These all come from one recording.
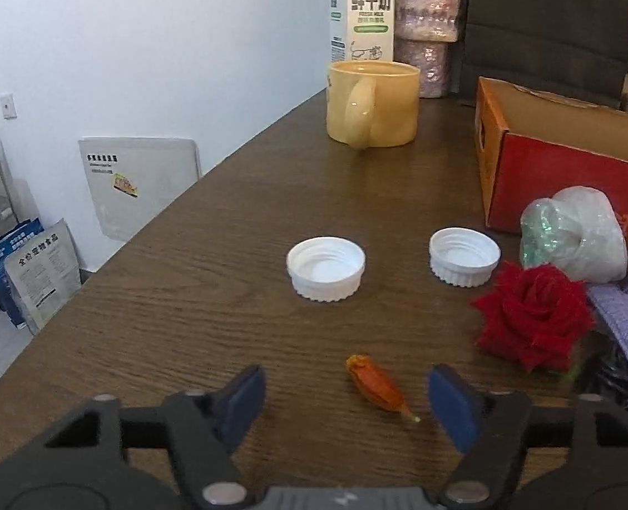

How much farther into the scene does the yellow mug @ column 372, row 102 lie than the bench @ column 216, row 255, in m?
0.089 m

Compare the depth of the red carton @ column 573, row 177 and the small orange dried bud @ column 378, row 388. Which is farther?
the red carton

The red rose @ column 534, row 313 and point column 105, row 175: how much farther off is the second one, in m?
0.911 m

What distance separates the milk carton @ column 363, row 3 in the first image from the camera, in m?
0.489 m

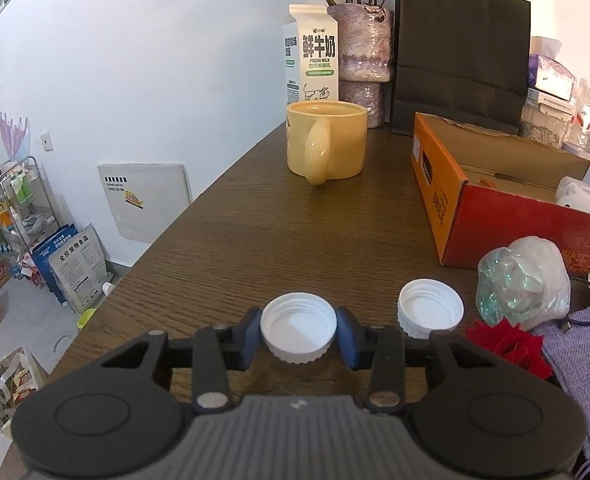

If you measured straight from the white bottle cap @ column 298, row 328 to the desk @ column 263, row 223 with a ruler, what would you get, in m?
0.138 m

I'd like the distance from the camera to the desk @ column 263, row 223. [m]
0.264 m

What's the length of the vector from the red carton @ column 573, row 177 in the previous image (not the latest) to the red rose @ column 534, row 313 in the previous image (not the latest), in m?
0.123 m

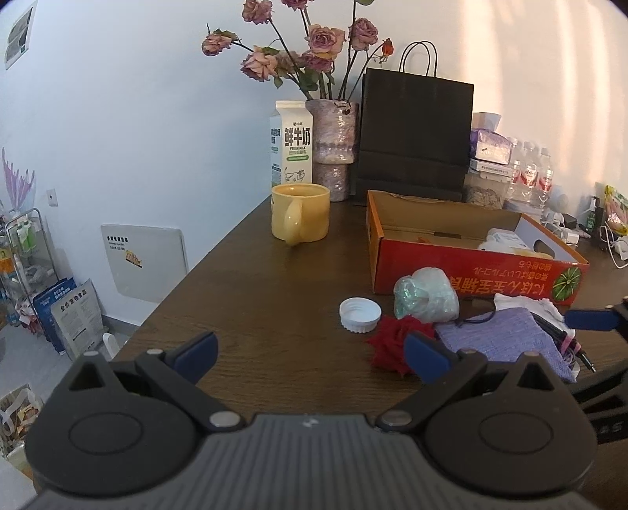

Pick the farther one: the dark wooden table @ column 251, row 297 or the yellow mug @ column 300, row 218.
the yellow mug

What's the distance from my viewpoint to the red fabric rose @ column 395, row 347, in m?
0.225 m

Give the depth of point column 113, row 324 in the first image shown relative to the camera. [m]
0.210 m

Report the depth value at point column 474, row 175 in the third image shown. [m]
0.585 m

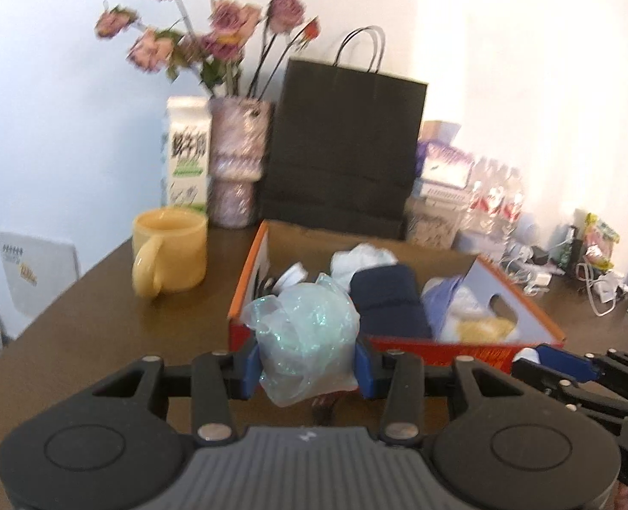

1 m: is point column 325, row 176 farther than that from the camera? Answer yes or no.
no

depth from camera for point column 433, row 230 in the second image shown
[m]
0.242 m

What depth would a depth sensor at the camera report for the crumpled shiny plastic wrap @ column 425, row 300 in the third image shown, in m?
0.258 m

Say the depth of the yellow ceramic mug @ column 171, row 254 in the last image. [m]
0.335 m

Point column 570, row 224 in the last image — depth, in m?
0.699 m

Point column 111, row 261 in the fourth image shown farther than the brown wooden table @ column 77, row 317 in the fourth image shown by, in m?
0.125 m

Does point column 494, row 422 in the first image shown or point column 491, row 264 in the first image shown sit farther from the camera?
point column 491, row 264 in the first image shown

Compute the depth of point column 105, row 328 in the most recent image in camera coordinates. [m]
0.273 m

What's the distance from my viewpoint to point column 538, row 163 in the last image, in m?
0.640 m

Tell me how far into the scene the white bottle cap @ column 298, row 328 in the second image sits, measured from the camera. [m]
0.143 m

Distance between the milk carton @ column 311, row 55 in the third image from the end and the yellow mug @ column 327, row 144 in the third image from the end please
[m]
0.254 m

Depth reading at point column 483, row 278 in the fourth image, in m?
0.421 m

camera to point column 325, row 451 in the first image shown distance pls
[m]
0.150 m

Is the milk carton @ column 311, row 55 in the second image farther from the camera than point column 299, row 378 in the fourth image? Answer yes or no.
yes

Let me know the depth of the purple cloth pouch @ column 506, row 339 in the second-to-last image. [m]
0.206 m

